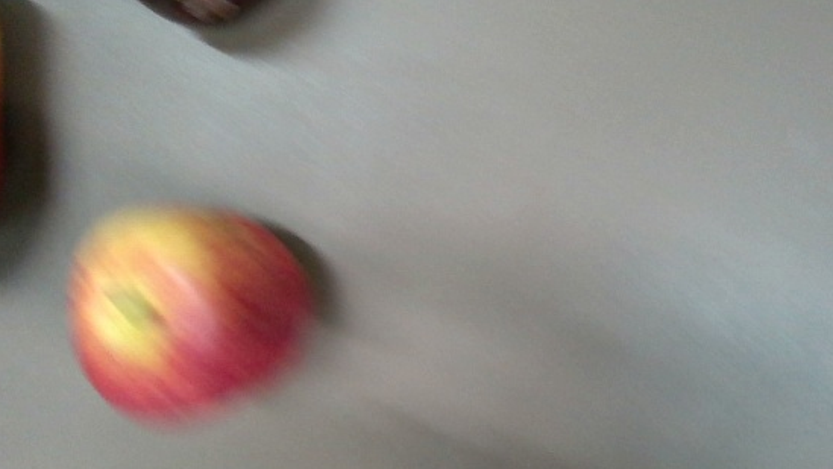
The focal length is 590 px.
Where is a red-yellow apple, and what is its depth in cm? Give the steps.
Pixel: (187, 311)
Opposite edges: (190, 208), (190, 416)
Apparent size = 416 − 208 = 208 px
Real size ≈ 6.9 cm
Distance from the camera = focal length × real size ÷ apparent size = 590 × 6.9 ÷ 208 = 19.6 cm
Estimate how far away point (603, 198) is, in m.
0.241
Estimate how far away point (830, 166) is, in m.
0.239
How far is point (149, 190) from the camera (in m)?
0.237
